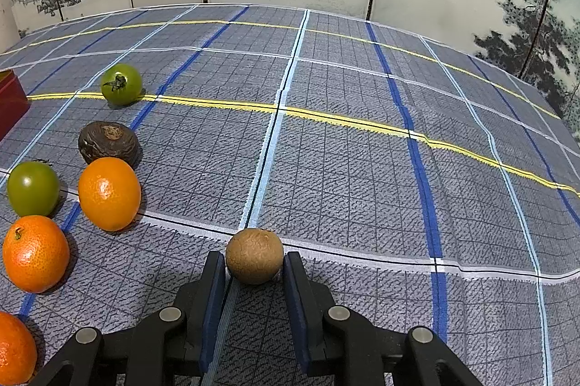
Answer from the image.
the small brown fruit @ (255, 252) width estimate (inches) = 0.9
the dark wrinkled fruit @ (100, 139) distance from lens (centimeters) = 14.8
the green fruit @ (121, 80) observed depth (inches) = 7.8
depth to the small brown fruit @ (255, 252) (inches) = 4.3
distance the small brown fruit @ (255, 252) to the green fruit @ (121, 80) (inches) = 7.0
